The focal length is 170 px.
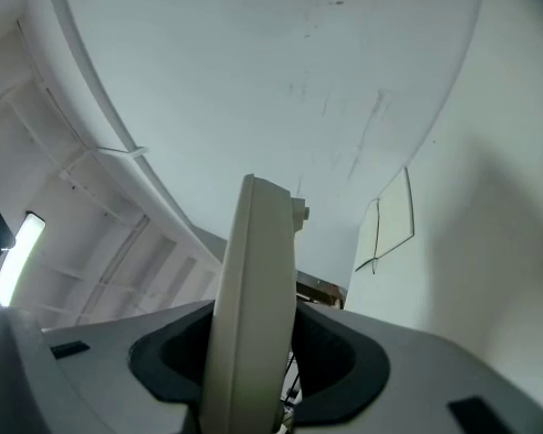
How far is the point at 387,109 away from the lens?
31.1 cm

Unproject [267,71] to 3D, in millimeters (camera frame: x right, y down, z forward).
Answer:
(-5, -374, 348)

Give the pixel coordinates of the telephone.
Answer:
(247, 315)

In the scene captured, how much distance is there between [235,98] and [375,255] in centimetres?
61.7

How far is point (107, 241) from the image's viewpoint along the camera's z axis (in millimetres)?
1870

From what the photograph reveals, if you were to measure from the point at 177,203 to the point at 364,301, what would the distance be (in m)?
1.632

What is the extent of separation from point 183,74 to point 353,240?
3.227 ft

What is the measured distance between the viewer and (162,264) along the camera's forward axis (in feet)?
10.793

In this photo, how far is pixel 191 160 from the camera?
2.635 ft

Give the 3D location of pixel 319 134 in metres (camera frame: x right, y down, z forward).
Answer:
(0.141, -0.235, 0.444)

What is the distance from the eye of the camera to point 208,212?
1286 mm

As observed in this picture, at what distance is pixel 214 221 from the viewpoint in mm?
1434

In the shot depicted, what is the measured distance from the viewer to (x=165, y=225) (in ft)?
8.501

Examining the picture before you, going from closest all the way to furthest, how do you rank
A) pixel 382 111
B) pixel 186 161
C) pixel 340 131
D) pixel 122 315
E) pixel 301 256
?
pixel 382 111
pixel 340 131
pixel 186 161
pixel 301 256
pixel 122 315

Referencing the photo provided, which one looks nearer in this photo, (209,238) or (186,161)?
(186,161)

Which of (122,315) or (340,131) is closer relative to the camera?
(340,131)

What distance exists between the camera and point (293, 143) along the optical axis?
50.5cm

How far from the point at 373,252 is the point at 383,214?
0.393 feet
